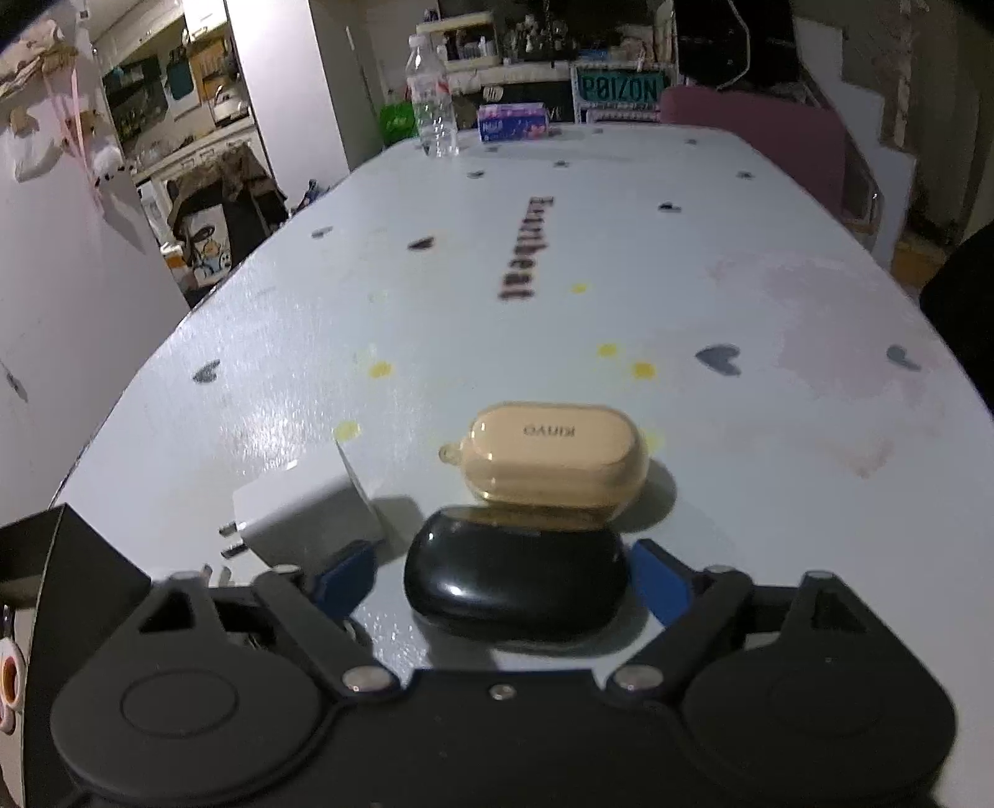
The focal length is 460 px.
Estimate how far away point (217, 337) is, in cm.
34.3
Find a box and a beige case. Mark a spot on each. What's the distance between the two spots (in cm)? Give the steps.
Box: pixel (502, 122), depth ~ 65.6 cm
Beige case: pixel (536, 455), depth ~ 16.5 cm
Difference in the image plane ~ 53.1 cm
Depth difference = 65.6 - 16.5 = 49.1 cm
Straight-line distance = sqrt(difference in the image plane**2 + depth difference**2) = sqrt(53.1**2 + 49.1**2) = 72.3 cm
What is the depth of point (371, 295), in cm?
34.3
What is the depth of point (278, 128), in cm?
156.5
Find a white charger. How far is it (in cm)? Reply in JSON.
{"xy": [302, 511], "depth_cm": 15.6}
